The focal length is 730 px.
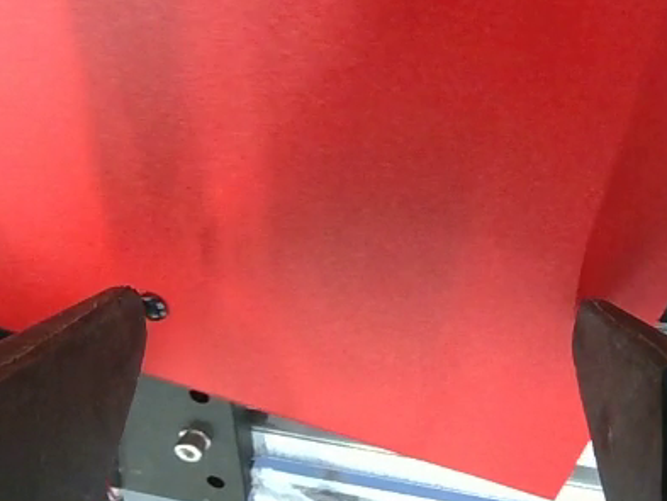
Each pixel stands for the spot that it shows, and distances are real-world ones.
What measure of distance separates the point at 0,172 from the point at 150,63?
0.050 metres

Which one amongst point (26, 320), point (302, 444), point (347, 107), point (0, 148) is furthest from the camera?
point (302, 444)

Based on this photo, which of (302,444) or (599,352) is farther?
(302,444)

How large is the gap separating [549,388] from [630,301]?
30 mm

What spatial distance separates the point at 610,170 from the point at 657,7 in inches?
1.17

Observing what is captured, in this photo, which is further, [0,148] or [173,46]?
[0,148]

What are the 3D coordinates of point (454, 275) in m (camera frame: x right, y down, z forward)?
(0.025, 0.005, 0.149)

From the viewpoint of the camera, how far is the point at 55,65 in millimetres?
145

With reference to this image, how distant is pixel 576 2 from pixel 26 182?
0.397 ft

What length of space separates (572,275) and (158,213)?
3.46 inches

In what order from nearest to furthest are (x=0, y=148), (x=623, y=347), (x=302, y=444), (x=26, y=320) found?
(x=623, y=347) → (x=0, y=148) → (x=26, y=320) → (x=302, y=444)

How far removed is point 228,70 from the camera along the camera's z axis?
136 millimetres

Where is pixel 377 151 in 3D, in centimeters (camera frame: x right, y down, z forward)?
(0.9, -1.9, 13.7)

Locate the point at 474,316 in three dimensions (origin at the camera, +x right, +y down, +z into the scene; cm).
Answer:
(3.0, 1.4, 15.4)

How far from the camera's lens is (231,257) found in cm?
16.2

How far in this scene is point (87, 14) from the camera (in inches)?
5.37

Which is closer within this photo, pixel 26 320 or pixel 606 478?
pixel 606 478

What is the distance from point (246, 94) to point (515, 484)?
0.117 meters

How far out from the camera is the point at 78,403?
124mm

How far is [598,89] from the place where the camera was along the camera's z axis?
119mm

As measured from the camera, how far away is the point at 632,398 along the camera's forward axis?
0.110 meters

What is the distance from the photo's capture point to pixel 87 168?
158 mm

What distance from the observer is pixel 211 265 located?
165 millimetres
